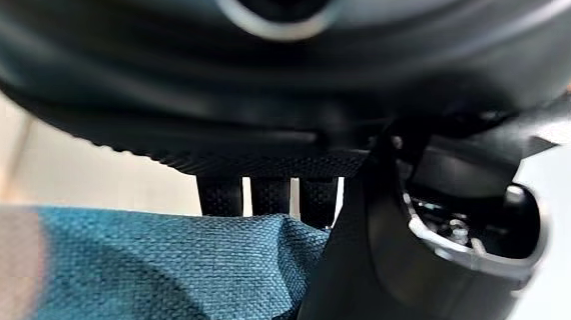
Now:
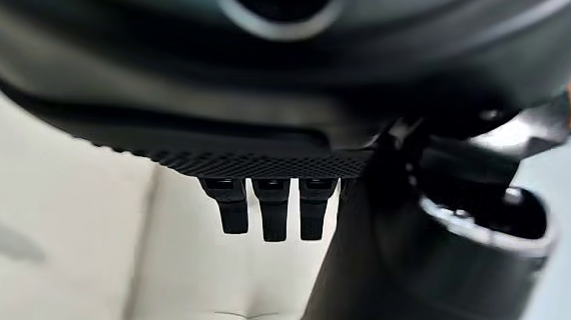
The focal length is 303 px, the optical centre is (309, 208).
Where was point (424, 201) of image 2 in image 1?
moved
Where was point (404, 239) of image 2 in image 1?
moved
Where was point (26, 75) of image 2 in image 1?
on the gripper
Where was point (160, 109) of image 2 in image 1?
on the gripper
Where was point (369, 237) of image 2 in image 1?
on the gripper
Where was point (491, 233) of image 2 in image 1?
moved
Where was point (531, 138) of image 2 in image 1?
on the gripper
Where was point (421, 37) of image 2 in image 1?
on the gripper
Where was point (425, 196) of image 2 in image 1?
moved
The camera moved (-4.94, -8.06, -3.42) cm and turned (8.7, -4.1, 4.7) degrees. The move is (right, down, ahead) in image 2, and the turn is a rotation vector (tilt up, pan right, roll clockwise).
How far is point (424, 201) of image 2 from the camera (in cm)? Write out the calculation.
In image 1: it moved, so can't triangulate
Depth: about 6.8 cm
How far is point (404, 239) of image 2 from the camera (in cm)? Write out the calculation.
In image 1: it moved, so can't triangulate
Depth: about 7.0 cm
